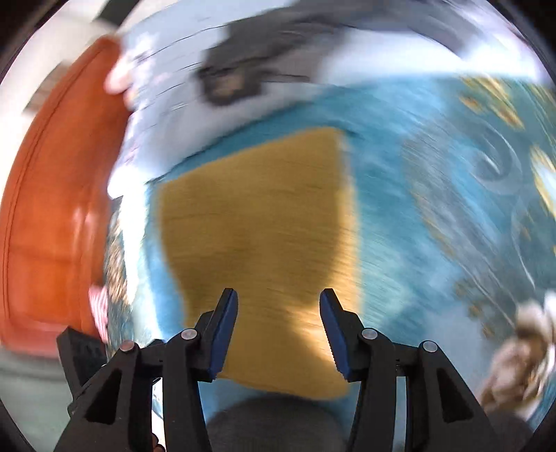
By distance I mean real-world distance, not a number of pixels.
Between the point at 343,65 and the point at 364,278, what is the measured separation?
9.86 inches

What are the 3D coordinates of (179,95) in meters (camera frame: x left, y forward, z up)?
(0.245, 0.402, 0.361)

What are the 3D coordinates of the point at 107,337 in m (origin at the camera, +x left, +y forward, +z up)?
(0.671, 0.575, -0.384)

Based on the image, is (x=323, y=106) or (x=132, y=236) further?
(x=132, y=236)

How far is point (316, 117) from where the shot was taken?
0.786 feet

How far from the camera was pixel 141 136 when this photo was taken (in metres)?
0.445

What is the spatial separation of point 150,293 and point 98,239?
1.840ft

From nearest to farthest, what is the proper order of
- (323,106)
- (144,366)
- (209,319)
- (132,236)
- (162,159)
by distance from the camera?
1. (144,366)
2. (209,319)
3. (323,106)
4. (162,159)
5. (132,236)

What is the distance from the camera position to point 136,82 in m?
0.533

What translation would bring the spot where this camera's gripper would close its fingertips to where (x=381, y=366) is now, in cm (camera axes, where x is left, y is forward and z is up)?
(-3.3, -7.3, -0.6)

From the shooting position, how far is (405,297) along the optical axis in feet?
0.519

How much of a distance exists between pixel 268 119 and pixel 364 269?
248mm

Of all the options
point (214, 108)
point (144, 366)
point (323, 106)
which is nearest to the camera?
point (144, 366)

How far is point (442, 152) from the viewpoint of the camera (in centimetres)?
15.1

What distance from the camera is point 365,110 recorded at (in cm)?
20.3

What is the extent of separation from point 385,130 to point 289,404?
31.9 cm

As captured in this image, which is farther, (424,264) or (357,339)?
(424,264)

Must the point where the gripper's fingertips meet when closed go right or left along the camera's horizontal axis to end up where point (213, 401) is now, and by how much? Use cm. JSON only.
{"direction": "left", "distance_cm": 10.4}

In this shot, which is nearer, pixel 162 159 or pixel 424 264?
pixel 424 264

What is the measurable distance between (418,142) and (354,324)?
0.194m

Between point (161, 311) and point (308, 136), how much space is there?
0.402 metres

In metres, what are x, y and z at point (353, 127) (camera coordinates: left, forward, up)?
(-0.087, 0.210, 0.129)

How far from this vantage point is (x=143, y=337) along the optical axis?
41.0cm

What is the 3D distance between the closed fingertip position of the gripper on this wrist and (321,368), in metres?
0.101

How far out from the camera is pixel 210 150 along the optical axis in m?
0.353

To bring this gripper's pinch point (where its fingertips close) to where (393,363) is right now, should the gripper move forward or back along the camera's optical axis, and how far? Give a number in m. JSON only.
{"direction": "back", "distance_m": 0.073}

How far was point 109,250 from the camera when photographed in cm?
63.2
